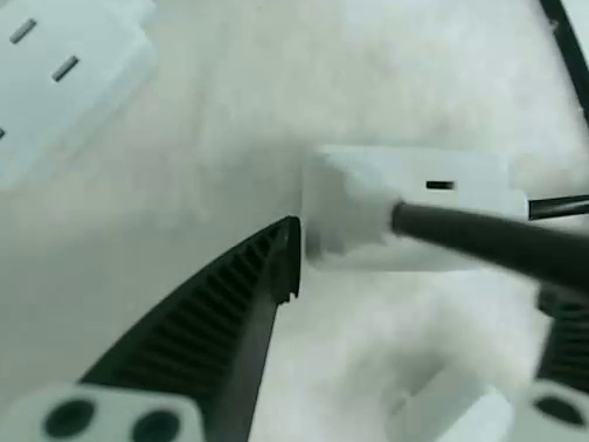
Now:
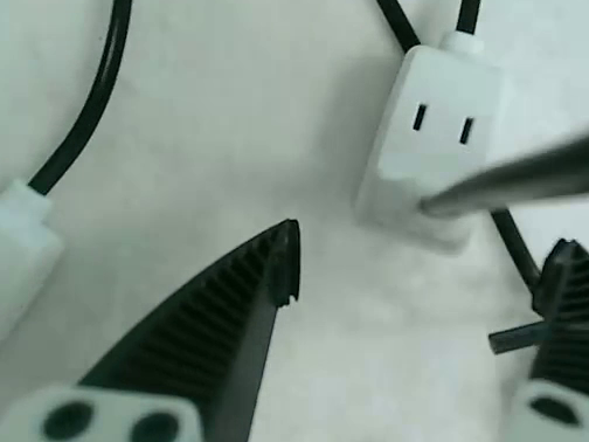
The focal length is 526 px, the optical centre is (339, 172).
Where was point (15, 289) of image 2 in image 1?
[119, 73]
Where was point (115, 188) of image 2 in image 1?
[216, 9]
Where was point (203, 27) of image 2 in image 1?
out of view
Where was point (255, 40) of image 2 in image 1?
out of view
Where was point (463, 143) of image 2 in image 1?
moved
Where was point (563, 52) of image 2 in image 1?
out of view
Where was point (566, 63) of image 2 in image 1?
out of view
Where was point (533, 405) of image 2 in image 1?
on the gripper
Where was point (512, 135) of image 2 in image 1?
out of view
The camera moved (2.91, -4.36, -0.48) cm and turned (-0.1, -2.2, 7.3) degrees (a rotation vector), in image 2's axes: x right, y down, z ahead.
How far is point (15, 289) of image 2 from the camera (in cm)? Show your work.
In image 1: (119, 73)
Lens distortion: small
With the camera's turn undone = (119, 73) rotated by (0.1, 2.2, -7.3) degrees = (132, 101)
Disparity in y = 101 − 289 = -188 px
Pixels from centre = 101 − 172 = -71 px
Depth = (focal length × move down − pixels from centre × move ahead) ÷ disparity = (526 × (-4.36) − (-71) × (-0.48)) ÷ (-188) = (-2293.36 − 34.08) ÷ (-188) = -2327.44 ÷ (-188) = 12.4 cm
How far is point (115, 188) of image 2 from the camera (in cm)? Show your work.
In image 1: (216, 9)
Lens distortion: small
With the camera's turn undone = (216, 9) rotated by (0.1, 2.2, -7.3) degrees = (217, 25)
Disparity in y = 25 − 188 = -163 px
Pixels from centre = 25 − 172 = -147 px
Depth = (focal length × move down − pixels from centre × move ahead) ÷ disparity = (526 × (-4.36) − (-147) × (-0.48)) ÷ (-163) = (-2293.36 − 70.56) ÷ (-163) = -2363.92 ÷ (-163) = 14.5 cm
